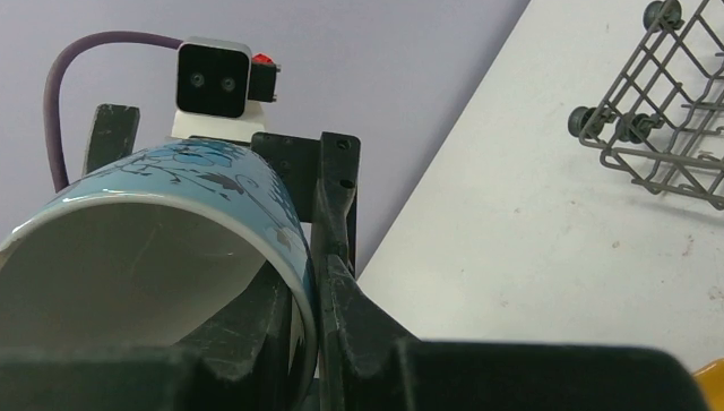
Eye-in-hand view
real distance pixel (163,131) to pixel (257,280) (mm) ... 610
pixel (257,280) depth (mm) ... 115
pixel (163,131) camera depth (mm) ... 658
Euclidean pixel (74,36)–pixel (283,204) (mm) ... 617
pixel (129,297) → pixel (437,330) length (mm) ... 503
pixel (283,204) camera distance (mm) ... 138
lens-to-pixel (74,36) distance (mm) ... 597
